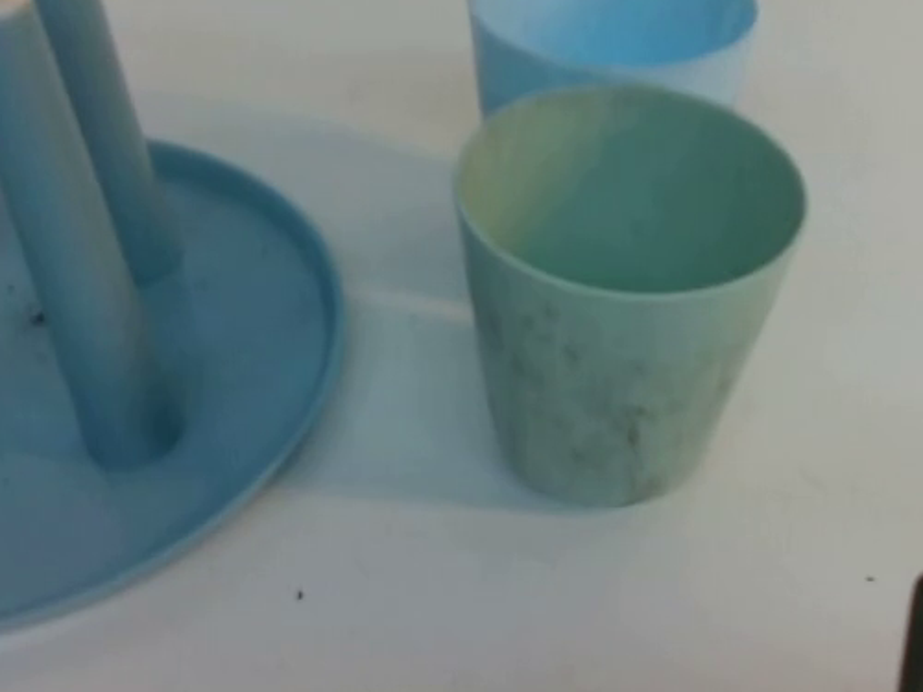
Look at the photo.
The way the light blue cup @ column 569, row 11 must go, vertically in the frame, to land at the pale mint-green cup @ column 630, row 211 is down.
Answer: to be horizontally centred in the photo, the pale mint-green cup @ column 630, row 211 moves left.
